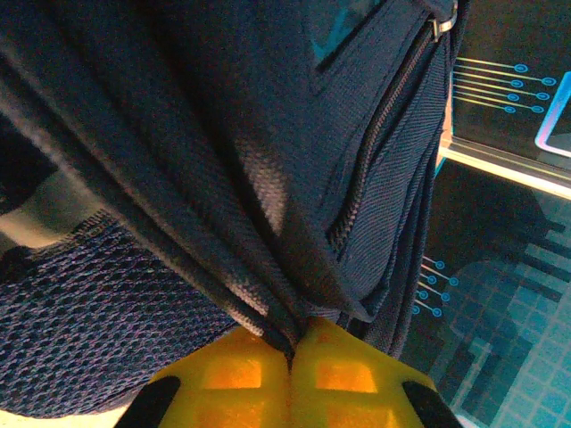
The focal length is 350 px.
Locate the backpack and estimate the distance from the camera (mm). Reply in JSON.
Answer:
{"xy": [268, 178], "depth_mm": 75}

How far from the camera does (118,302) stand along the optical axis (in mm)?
101

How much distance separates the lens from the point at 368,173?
13.2 centimetres

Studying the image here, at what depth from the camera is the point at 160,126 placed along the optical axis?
0.197 feet

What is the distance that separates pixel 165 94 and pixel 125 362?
89 mm

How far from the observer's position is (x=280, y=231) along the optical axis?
0.081m

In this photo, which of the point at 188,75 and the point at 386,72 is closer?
the point at 188,75

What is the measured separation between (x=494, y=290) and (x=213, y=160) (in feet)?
2.574

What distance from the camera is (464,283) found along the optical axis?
72.4 cm

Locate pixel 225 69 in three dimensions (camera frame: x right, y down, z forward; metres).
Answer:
(-0.011, -0.027, 0.065)

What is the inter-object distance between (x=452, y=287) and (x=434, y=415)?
0.763 meters

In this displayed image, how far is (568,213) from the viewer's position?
682 mm

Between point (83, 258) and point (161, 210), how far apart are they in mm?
48

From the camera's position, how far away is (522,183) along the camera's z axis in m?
0.730

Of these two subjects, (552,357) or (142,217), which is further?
(552,357)

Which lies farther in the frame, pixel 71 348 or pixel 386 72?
pixel 386 72

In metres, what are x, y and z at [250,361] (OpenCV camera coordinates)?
(-0.007, 0.030, 0.070)

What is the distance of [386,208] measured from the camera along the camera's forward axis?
0.151 meters
